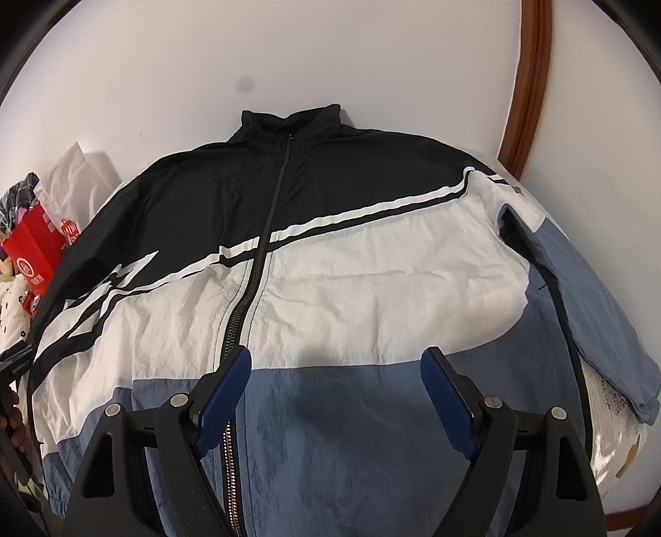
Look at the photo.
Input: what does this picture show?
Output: a color-block jacket laid out in front of a robot-style gripper, with some bags off to the left.
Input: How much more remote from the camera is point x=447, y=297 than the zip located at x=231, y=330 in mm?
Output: 29
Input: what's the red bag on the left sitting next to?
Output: a white bag
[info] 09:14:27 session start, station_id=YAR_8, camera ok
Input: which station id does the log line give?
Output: YAR_8
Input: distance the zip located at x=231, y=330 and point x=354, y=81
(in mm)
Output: 522
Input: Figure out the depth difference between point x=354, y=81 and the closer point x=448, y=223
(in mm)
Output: 134
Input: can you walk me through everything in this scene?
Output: a zip-up jacket in black, white and grey-blue is spread out in front of a plain pale wall, with two dark gripper fingers with blue pads reaching in from the bottom. on the left there's a red bag, a white bag and some other bits partly in view. a brown wooden trim runs down the wall at the upper right.
